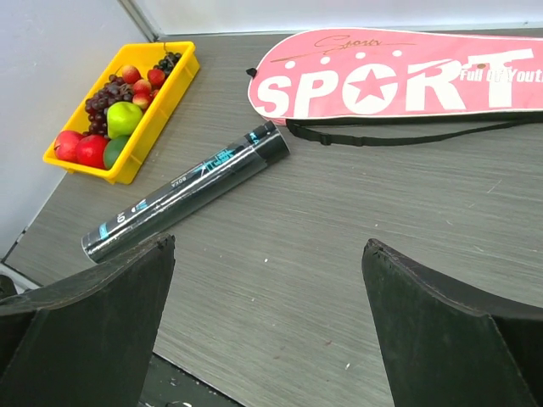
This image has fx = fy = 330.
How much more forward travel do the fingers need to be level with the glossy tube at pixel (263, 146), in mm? roughly 339 millimetres
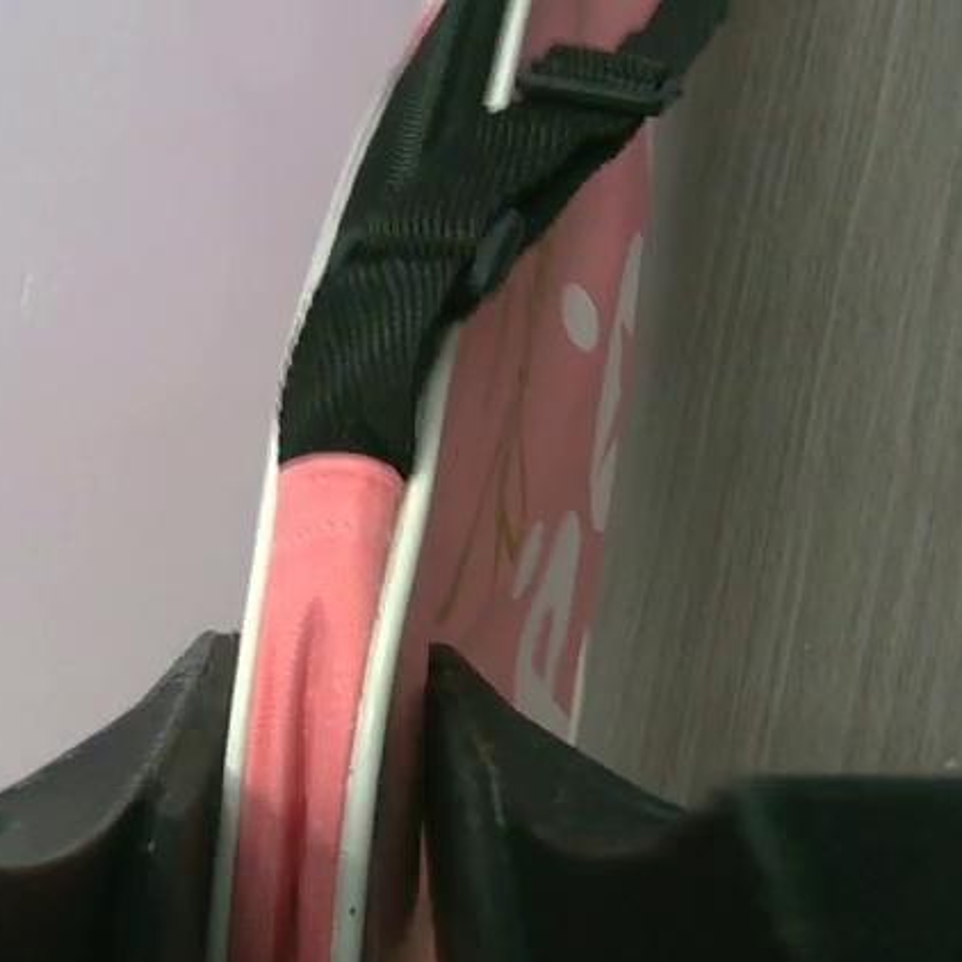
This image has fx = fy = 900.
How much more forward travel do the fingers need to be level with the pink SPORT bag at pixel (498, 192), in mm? roughly 15 millimetres
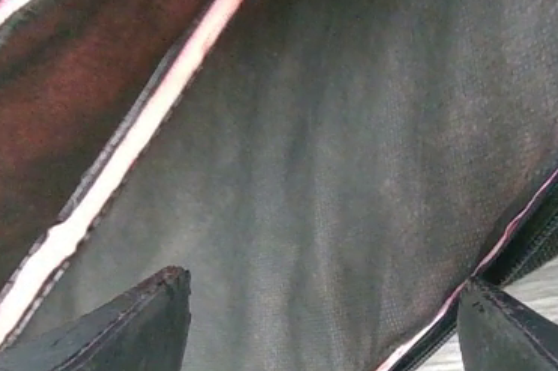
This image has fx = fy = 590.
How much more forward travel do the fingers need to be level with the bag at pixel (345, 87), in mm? roughly 108 millimetres
